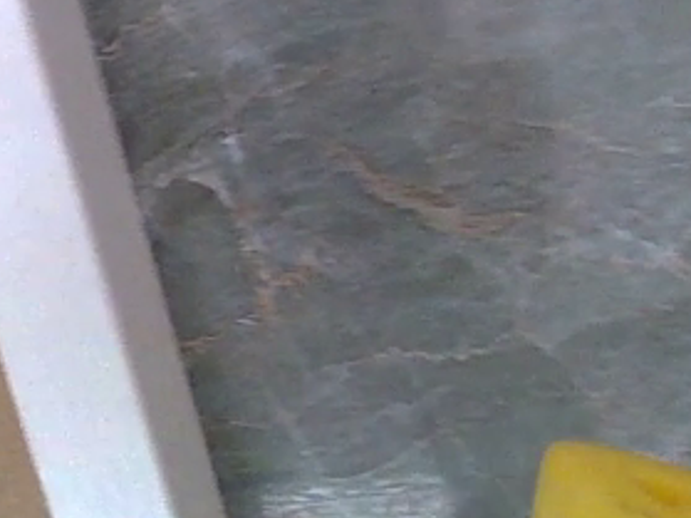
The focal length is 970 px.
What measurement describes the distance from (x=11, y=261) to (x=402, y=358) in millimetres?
64

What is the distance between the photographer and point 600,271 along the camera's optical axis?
0.15m

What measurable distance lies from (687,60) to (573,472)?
3.04 inches

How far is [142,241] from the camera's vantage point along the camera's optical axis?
0.15m

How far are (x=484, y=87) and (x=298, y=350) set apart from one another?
51 mm

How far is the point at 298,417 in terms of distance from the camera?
0.16 metres

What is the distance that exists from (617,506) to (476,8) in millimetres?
81

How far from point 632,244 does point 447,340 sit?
3.2 cm

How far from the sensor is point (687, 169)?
15.0cm

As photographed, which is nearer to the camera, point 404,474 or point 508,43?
point 508,43

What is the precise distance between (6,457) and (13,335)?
38mm

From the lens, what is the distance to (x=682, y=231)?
153mm

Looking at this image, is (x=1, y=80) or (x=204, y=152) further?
(x=204, y=152)

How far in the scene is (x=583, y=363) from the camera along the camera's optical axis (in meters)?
0.16

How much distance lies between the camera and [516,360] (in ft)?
0.53

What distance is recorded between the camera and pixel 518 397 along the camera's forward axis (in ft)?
0.53

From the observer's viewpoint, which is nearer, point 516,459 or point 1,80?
point 1,80

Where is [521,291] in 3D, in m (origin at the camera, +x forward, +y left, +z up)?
(0.157, -0.027, -0.004)

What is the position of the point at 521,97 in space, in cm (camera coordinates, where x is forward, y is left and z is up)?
(14.6, -2.6, 2.4)

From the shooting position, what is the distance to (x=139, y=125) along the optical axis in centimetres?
14.7

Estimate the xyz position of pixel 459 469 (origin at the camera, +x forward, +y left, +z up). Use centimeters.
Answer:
(16.7, -1.8, -3.4)
